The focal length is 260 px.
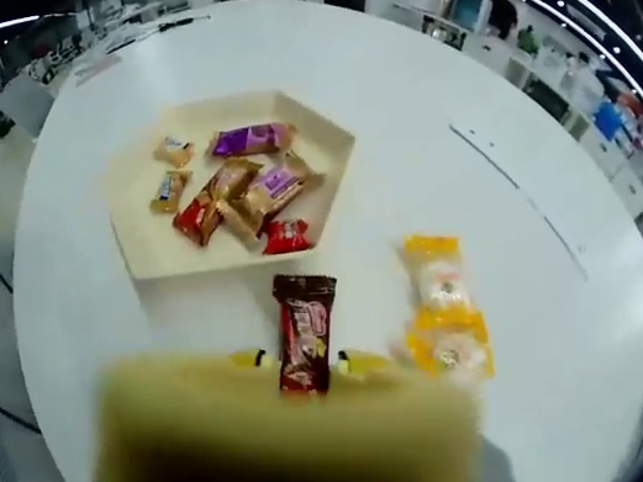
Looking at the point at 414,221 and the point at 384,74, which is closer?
the point at 414,221

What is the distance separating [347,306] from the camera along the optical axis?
0.166m

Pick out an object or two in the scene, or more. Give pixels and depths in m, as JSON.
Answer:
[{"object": "dark red wrapped snack bar", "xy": [305, 330], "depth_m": 0.126}, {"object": "white round table", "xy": [406, 107], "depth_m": 0.308}]

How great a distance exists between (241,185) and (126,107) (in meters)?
0.304

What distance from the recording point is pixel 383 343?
0.155 m

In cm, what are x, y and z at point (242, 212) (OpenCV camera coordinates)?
(-5.4, -1.9, 17.1)

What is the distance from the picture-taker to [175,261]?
16.2cm

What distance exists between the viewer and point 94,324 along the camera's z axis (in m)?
0.133

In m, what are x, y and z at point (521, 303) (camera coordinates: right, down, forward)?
(0.179, 0.056, 0.176)

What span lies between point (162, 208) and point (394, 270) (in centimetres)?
18.5

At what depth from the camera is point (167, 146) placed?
8.05 inches

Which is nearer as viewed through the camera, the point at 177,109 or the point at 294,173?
the point at 294,173

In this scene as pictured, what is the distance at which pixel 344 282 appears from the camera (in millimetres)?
174

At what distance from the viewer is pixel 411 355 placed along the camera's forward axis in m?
0.151

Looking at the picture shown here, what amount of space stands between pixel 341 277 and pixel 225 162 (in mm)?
133

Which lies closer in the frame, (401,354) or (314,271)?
(401,354)

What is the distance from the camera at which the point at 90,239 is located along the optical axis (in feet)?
0.547

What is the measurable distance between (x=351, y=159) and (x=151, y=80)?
41.8cm
